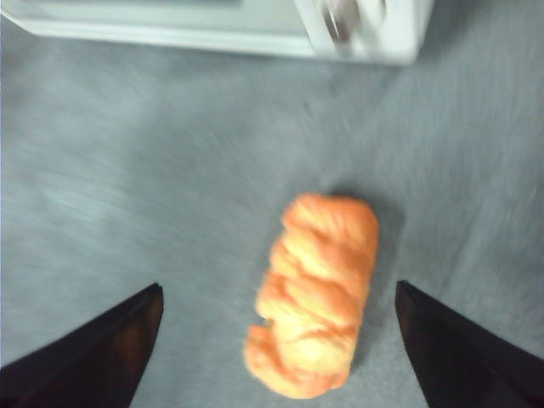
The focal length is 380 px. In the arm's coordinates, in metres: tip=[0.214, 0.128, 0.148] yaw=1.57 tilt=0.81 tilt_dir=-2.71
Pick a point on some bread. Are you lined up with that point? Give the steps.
Bread: at (317, 293)
Spot straight below the gripper: (342, 312)
Offset right in the picture: about -0.012 m
Offset up in the picture: about 0.009 m
Picture right, in the arm's axes = (cos(yaw), sin(yaw)) = (cos(1.57), sin(1.57)) = (0.001, 1.000)
Picture up, in the arm's axes = (-sin(yaw), cos(yaw)) = (-1.000, 0.001)
Move = offset right * picture right + offset up * picture up = -0.012 * (0.001, 1.000) + 0.009 * (-1.000, 0.001) = (-0.009, -0.012) m
Target = tip + move = (0.214, 0.128) + (-0.009, -0.012) = (0.205, 0.116) m
Distance to move = sqrt((-0.009)^2 + (-0.012)^2) = 0.015 m
Lined up (within 0.02 m)? 0.015 < 0.02, so yes
